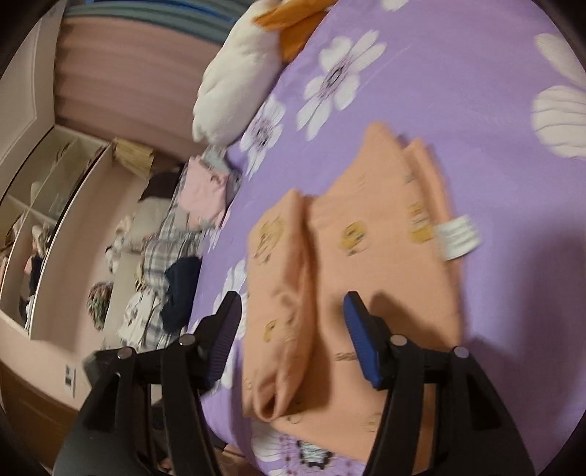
Report the depth value at the raised roll at (x=282, y=293). Answer in millimeters.
188 mm
Does the surface at (x=288, y=73) appear closer to the camera than the white care label at (x=457, y=238) in this picture? Answer yes or no.
no
Is the surface at (x=189, y=271) nearer the camera than the surface at (x=315, y=189) is? Answer yes or no.
no
Tell me the distance between the camera and the surface at (x=135, y=301). Answer in millimeters.
920 mm
Guess how far the surface at (x=387, y=86) is from the lens. Answer in millimeters.
193 mm
Checking: how far is the surface at (x=372, y=425) from my camera right now (millimeters)?
94 mm
